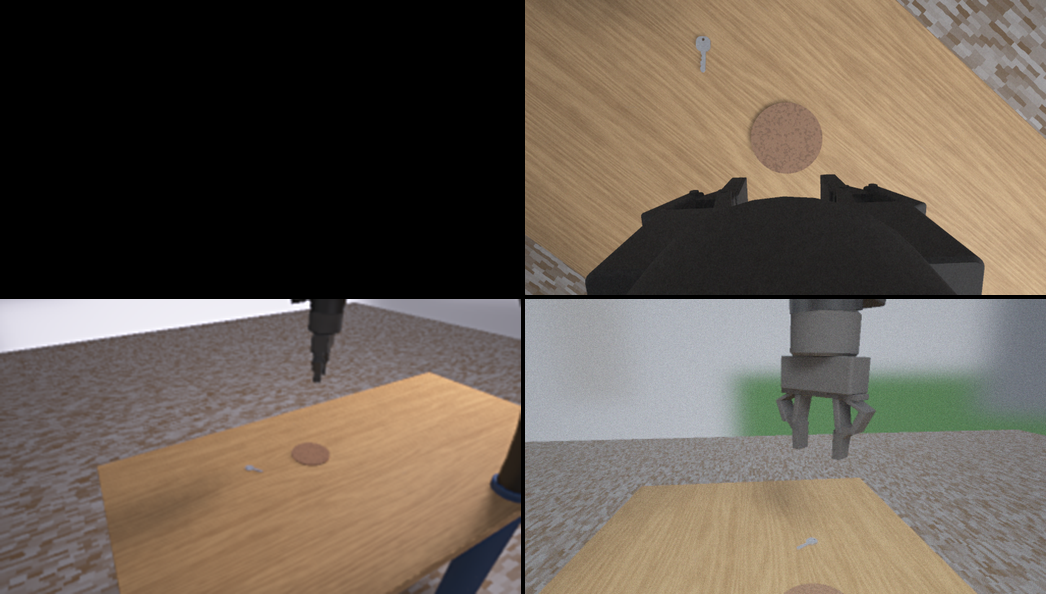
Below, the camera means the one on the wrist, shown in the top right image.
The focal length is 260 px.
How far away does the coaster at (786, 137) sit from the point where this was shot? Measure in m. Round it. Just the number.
0.38
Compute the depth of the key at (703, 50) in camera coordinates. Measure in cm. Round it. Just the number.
36
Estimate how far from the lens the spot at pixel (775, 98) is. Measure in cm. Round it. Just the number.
37
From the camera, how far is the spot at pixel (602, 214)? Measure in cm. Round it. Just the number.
41
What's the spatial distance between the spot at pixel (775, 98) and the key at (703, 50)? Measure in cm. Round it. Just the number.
12
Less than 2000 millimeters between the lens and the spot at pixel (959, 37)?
Yep
